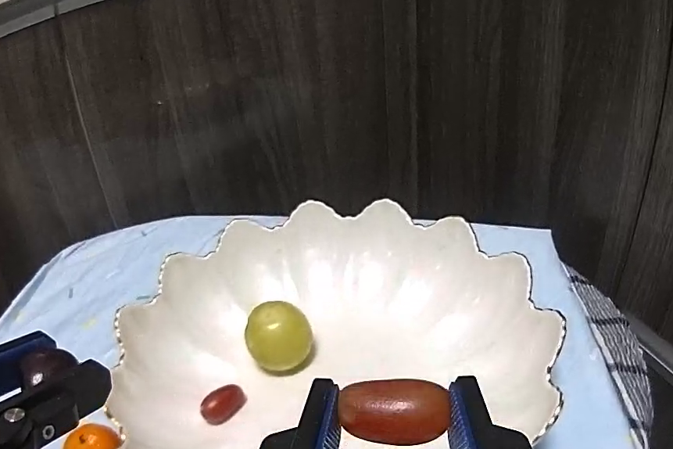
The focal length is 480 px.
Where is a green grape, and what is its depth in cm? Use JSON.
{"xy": [278, 332], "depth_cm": 31.0}
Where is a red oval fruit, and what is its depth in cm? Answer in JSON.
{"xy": [227, 398], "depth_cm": 29.3}
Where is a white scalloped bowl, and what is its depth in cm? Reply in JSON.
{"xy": [395, 296], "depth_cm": 37.2}
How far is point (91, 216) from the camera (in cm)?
51.4
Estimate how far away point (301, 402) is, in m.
0.31
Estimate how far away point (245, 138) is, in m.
0.57
